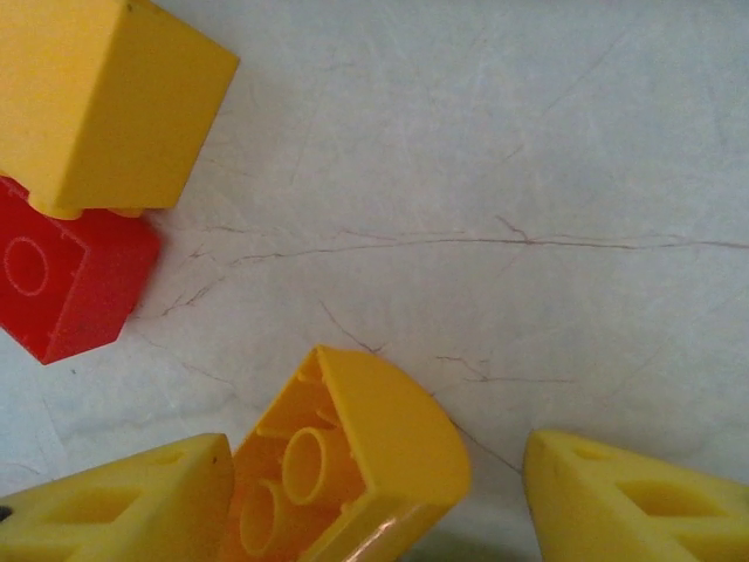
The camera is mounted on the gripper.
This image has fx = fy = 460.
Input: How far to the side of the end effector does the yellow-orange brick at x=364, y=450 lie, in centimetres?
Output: left: 0.2
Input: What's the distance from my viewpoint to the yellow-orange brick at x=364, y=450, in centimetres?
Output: 7.0
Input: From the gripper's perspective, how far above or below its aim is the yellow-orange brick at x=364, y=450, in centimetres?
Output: up: 1.9
